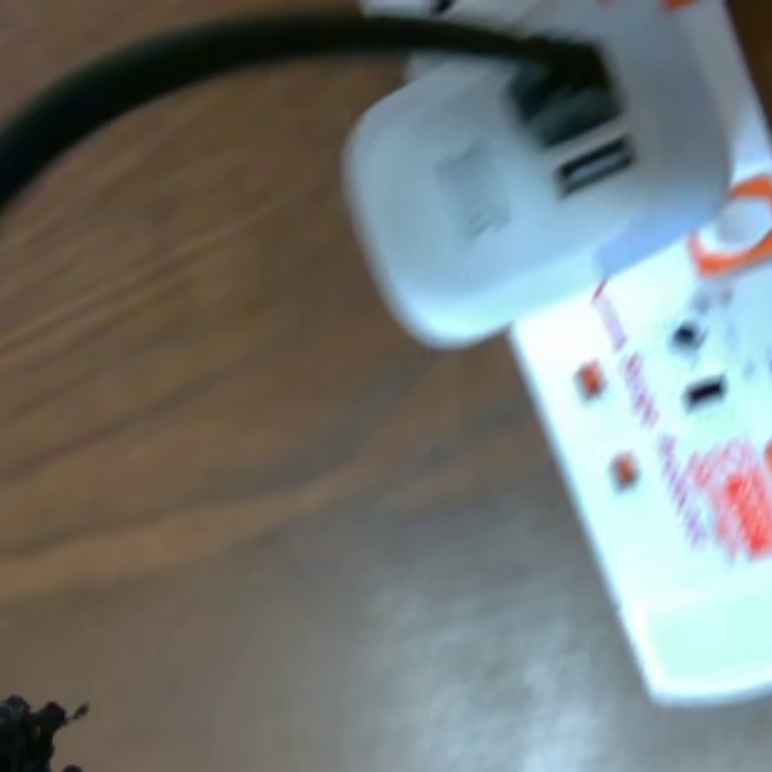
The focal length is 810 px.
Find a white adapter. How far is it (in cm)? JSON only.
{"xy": [498, 221], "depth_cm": 14.9}
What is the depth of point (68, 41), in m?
0.225
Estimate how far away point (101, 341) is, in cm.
24.3
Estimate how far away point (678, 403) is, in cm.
17.8
